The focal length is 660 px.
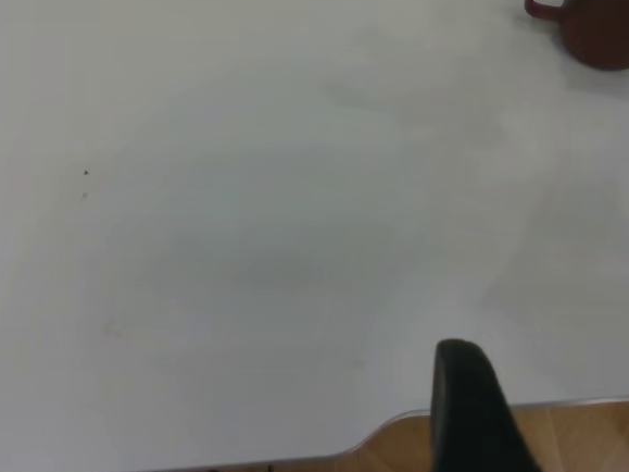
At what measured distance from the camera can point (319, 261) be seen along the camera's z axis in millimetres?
508

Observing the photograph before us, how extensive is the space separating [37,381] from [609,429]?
1.207 metres

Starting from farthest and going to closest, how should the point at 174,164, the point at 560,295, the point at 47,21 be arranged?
1. the point at 47,21
2. the point at 174,164
3. the point at 560,295

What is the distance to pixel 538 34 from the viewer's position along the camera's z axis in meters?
0.602

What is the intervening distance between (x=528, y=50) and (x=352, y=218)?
231mm

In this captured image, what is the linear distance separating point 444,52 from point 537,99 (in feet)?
0.296

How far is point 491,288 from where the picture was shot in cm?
50.1

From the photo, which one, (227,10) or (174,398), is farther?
(227,10)

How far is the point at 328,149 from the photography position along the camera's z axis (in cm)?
55.0

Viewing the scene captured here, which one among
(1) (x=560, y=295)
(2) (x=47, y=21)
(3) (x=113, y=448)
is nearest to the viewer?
(3) (x=113, y=448)

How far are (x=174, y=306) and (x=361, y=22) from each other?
30.8cm

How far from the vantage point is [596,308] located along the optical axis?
0.495 meters

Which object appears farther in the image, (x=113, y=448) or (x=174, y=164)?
(x=174, y=164)

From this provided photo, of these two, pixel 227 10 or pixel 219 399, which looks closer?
pixel 219 399

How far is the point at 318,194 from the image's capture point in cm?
53.3

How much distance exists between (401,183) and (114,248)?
0.231 m

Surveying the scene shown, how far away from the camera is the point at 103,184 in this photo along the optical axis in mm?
535

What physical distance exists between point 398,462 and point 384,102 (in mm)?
820

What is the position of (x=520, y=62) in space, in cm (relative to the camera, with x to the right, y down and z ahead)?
(18.2, -15.3, 58.9)

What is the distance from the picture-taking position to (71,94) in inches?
22.45

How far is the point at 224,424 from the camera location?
1.503 ft

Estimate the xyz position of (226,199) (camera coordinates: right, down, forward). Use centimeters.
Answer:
(-7.0, -2.9, 53.0)

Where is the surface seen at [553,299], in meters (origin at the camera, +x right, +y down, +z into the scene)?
(0.178, 0.047, 0.497)
